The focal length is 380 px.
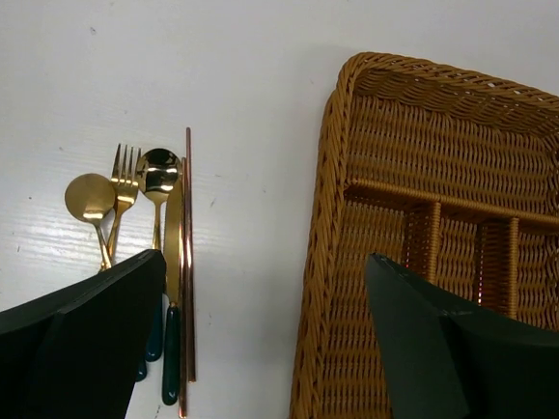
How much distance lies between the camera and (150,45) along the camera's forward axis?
0.36m

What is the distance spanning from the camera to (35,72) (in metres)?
0.33

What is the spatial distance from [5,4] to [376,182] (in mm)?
364

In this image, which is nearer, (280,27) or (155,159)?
(155,159)

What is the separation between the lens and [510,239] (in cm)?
35.6

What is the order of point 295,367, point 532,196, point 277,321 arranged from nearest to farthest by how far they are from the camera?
1. point 295,367
2. point 277,321
3. point 532,196

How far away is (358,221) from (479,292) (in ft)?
0.48

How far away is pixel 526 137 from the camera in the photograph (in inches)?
16.99

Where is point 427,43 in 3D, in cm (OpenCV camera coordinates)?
(16.7, -18.7, 43.1)

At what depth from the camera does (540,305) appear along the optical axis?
0.40m

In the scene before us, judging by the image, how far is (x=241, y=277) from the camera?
1.143 feet

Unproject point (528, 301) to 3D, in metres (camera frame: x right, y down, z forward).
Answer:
(0.265, 0.098, 0.398)

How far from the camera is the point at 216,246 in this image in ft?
1.14

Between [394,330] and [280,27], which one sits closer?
[394,330]

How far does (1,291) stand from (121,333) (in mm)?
265

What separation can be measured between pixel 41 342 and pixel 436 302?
88mm

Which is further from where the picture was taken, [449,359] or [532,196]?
[532,196]

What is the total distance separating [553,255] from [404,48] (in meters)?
0.28

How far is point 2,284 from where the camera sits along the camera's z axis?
30.4cm

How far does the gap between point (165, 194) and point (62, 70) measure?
14.5cm

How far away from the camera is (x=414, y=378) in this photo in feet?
0.32

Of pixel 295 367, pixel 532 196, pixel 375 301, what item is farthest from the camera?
pixel 532 196

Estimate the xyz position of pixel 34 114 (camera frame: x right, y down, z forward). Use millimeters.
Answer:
(-215, -83, 329)
